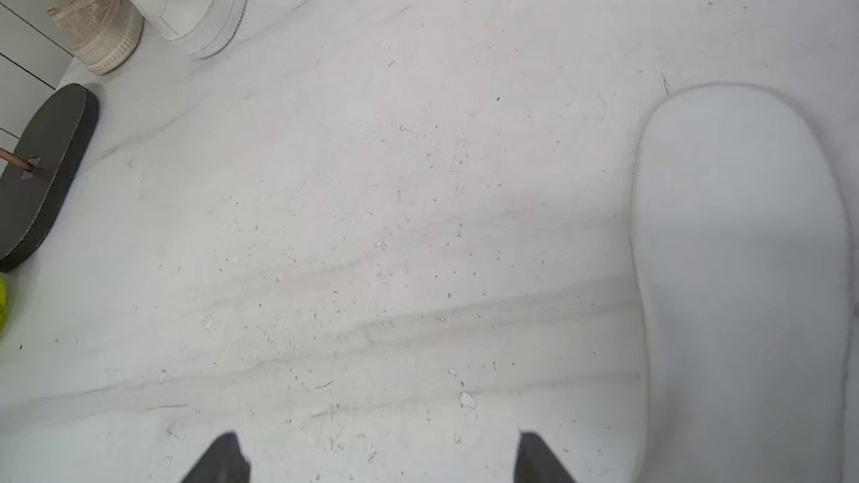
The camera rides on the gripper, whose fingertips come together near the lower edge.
the white insole offset from the jaw tips along pointing direction ... 13.8 centimetres
side offset from the fingertips to the white insole ... 17.3 centimetres right
